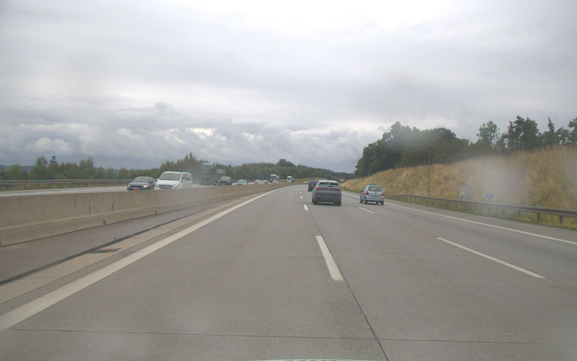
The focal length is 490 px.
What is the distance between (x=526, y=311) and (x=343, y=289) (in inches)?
92.7

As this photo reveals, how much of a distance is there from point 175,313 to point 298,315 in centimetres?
139

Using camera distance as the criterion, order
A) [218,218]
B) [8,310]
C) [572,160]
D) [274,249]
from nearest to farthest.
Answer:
[8,310]
[274,249]
[218,218]
[572,160]

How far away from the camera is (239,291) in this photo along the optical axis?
263 inches

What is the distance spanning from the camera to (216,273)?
26.1 ft

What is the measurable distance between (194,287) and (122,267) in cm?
203

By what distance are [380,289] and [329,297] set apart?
0.97 meters

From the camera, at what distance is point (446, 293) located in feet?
22.4

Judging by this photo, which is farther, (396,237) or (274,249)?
(396,237)

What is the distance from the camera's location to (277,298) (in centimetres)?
638

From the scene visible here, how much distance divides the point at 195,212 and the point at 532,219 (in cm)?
1574

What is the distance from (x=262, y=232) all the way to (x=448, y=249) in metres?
5.18

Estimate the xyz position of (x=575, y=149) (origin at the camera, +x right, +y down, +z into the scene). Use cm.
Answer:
(1975, -204, 3353)

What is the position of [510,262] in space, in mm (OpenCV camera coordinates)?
(4466, 1557, 9801)

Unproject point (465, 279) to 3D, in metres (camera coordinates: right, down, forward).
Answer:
(2.85, 1.52, 7.86)

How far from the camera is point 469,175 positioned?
49.0m

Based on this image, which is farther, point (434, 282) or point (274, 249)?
point (274, 249)

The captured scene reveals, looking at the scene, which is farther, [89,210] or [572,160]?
[572,160]

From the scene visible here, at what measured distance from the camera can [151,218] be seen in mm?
17957

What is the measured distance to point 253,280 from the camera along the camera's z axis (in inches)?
290

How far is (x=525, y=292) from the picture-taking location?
7.07 meters

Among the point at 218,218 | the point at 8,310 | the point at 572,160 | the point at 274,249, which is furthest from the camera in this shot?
the point at 572,160

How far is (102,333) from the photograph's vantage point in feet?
15.8
